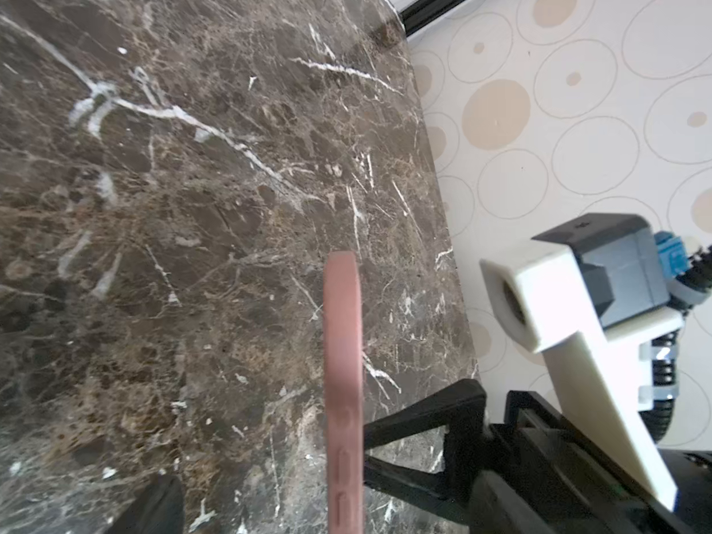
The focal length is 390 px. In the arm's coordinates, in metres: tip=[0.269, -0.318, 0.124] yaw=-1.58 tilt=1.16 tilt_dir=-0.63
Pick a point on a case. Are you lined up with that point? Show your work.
Case: pixel (343, 380)
Spot straight below the gripper: (94, 478)
Gap right in the picture ≈ 0.008 m
Gap up in the picture ≈ 0.027 m
Picture right, in the arm's axes = (cos(yaw), sin(yaw)) = (cos(-1.58), sin(-1.58)) = (-0.009, -1.000)
Picture up, in the arm's axes = (-sin(yaw), cos(yaw)) = (1.000, -0.009)
Move = gap right × picture right + gap up × picture up = 0.008 × (-0.009, -1.000) + 0.027 × (1.000, -0.009) = (0.027, -0.008) m
Goal = tip + move = (0.269, -0.318) + (0.027, -0.008) = (0.296, -0.326) m
Length of the move = √(0.027² + (-0.008)²) = 0.028 m
Lined up (within 0.02 m)? 0.028 ≥ 0.02, so no
